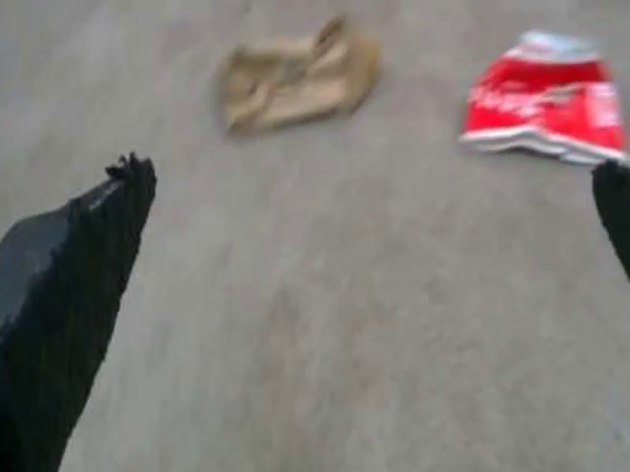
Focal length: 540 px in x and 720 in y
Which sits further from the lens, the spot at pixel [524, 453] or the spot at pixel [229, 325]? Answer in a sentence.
From the camera's viewpoint, the farther of the spot at pixel [229, 325] and the spot at pixel [524, 453] is the spot at pixel [229, 325].

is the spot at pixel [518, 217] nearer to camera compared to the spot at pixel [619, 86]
Yep

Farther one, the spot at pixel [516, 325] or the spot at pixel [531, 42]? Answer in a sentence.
Out of the spot at pixel [516, 325] and the spot at pixel [531, 42], the one further from the camera is the spot at pixel [531, 42].

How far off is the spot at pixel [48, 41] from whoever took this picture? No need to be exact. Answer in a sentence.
The estimated depth of the spot at pixel [48, 41] from the camera is 667 mm.

